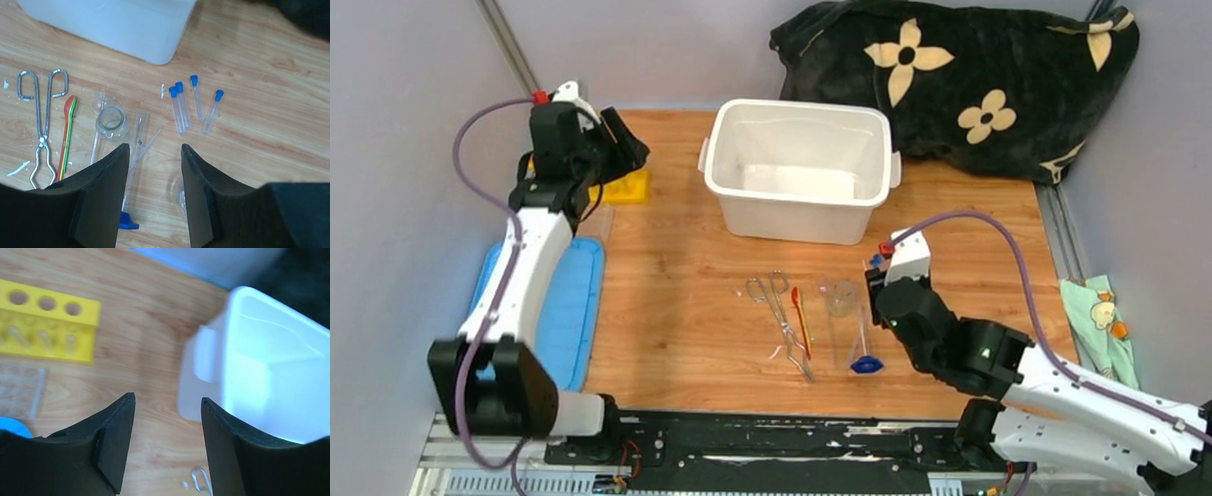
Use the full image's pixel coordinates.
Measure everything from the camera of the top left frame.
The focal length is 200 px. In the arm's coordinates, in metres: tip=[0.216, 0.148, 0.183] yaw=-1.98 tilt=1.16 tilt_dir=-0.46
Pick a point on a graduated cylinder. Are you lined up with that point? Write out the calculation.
Graduated cylinder: at (140, 132)
Going straight down, the gripper lands at: (145, 167)
Gap right in the picture ~ -0.010 m
Gap up in the picture ~ 0.057 m
Picture right, in the arm's axes = (cos(yaw), sin(yaw)) = (cos(-1.98), sin(-1.98)) = (-0.398, -0.917)
Picture up, in the arm's axes = (-sin(yaw), cos(yaw)) = (0.917, -0.398)
Move = gap right * picture right + gap up * picture up = -0.010 * (-0.398, -0.917) + 0.057 * (0.917, -0.398) = (0.056, -0.014) m
Target = tip + move = (0.216, 0.148) + (0.056, -0.014) = (0.272, 0.134) m
Distance to move = sqrt(0.056**2 + (-0.014)**2) = 0.058 m
Lined up (within 0.02 m)? 0.058 >= 0.02, so no
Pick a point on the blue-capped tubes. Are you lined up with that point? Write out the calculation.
Blue-capped tubes: at (197, 101)
Going straight down, the gripper lands at: (145, 167)
Gap right in the picture ~ 0.085 m
Gap up in the picture ~ 0.112 m
Picture right, in the arm's axes = (cos(yaw), sin(yaw)) = (cos(-1.98), sin(-1.98)) = (-0.398, -0.917)
Picture up, in the arm's axes = (-sin(yaw), cos(yaw)) = (0.917, -0.398)
Move = gap right * picture right + gap up * picture up = 0.085 * (-0.398, -0.917) + 0.112 * (0.917, -0.398) = (0.069, -0.123) m
Target = tip + move = (0.216, 0.148) + (0.069, -0.123) = (0.285, 0.025) m
Distance to move = sqrt(0.069**2 + (-0.123)**2) = 0.141 m
Lined up (within 0.02 m)? 0.141 >= 0.02, so no
